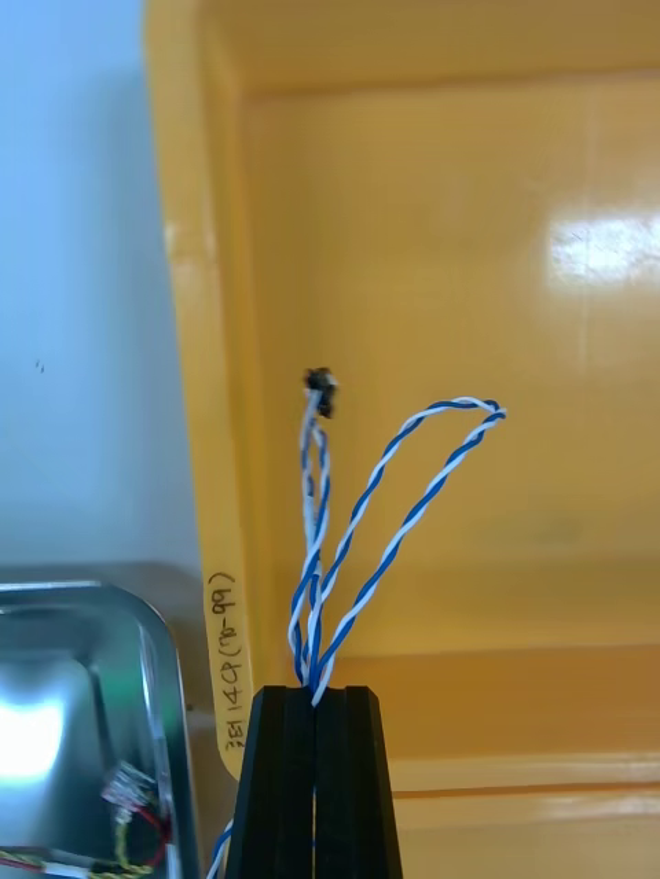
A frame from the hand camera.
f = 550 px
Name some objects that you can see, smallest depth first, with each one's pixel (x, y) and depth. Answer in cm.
yellow plastic tray: [421, 202]; 23.5 cm
silver metal tray: [90, 675]; 28.3 cm

